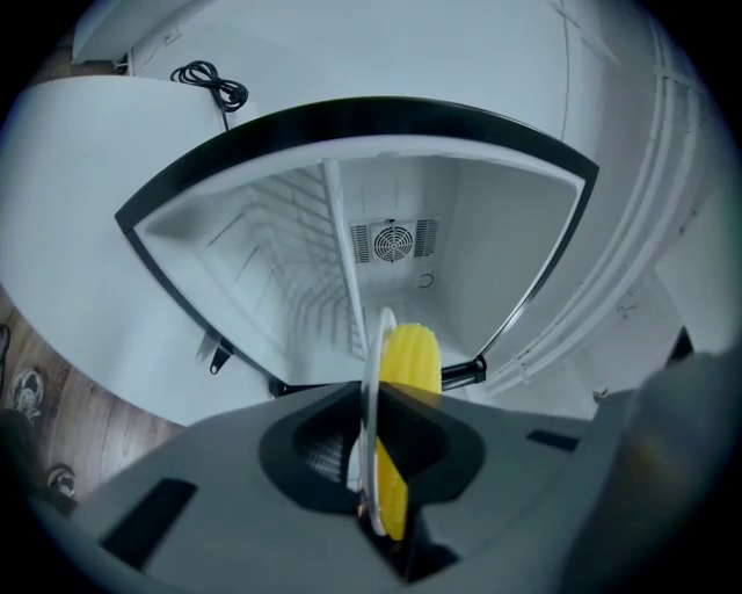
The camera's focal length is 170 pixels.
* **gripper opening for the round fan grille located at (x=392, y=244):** 8.0 centimetres
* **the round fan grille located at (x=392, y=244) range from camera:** 34.3 centimetres
